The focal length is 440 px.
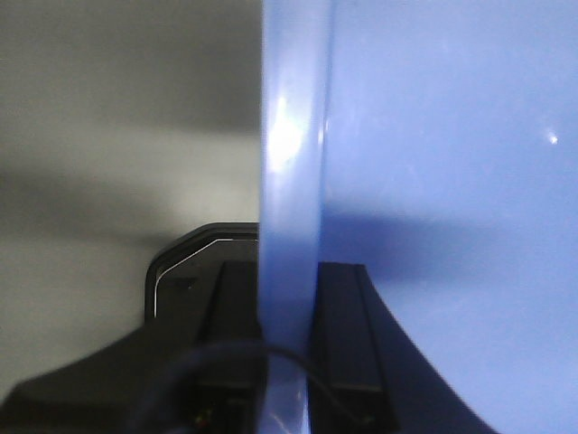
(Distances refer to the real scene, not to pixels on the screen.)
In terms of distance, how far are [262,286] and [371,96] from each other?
0.219 ft

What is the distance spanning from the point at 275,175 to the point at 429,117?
67 millimetres

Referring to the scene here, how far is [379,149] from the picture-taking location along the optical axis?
0.13m

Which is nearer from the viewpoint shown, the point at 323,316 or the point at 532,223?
the point at 323,316

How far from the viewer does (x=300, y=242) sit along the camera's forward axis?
0.295 ft

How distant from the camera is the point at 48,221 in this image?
893 mm

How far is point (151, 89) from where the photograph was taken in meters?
0.88

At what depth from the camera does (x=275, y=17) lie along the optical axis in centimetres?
7.8

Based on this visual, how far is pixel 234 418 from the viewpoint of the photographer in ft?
0.24

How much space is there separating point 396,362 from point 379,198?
68mm

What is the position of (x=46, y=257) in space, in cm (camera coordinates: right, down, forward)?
(-46.0, 12.0, 89.9)

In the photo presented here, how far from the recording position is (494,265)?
144mm

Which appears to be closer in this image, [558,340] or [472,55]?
[472,55]

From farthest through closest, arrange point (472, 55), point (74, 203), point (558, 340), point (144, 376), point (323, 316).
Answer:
point (74, 203) > point (558, 340) > point (472, 55) > point (323, 316) > point (144, 376)

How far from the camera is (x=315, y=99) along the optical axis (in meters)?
0.08

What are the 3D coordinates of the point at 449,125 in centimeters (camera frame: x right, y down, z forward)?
(5.0, -2.1, 13.2)

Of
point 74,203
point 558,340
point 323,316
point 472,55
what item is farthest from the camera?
point 74,203

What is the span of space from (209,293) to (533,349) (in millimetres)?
122

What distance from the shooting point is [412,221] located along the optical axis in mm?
139

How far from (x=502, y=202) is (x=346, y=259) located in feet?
0.17

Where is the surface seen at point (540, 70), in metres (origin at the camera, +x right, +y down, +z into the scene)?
(0.075, -0.036, 0.129)

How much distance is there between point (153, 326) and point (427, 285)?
9.5 centimetres

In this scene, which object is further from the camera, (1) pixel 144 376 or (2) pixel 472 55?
(2) pixel 472 55
